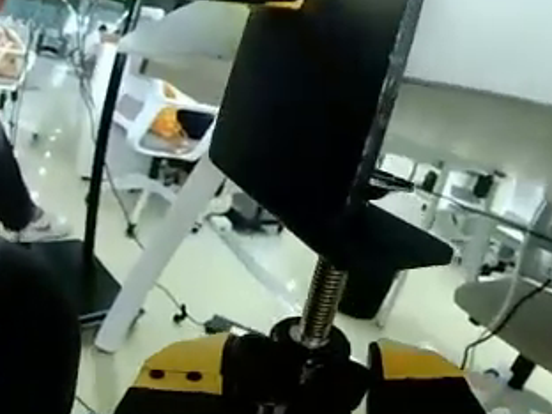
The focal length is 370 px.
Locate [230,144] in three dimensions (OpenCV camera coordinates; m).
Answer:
(-0.010, -0.013, 0.078)

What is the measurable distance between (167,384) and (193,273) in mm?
1395

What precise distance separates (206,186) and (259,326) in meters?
0.680

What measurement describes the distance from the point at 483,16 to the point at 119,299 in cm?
90.7

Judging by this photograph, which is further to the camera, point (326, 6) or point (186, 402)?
point (186, 402)

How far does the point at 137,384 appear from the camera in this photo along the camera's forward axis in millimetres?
79

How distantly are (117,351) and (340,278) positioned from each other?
0.982m

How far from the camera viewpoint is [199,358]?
93 mm

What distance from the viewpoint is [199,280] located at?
1.390 m

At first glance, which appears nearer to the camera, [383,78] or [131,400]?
[383,78]

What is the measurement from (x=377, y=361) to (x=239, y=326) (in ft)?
3.703

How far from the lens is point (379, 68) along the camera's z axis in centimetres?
4.3

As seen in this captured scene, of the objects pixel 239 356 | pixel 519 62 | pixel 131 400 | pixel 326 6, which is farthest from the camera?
pixel 239 356

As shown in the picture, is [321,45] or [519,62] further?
[321,45]

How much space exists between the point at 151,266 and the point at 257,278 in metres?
0.812

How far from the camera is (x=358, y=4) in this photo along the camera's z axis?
47 millimetres

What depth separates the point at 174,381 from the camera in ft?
0.272

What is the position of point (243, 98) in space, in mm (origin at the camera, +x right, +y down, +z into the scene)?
(-7, -23, 75)

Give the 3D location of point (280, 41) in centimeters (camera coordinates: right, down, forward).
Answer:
(0.0, -3.1, 6.5)

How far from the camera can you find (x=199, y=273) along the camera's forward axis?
56.62 inches

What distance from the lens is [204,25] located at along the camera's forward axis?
13.1cm

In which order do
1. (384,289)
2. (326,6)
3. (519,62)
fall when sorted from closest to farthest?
(519,62)
(326,6)
(384,289)

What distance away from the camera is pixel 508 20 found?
32 mm
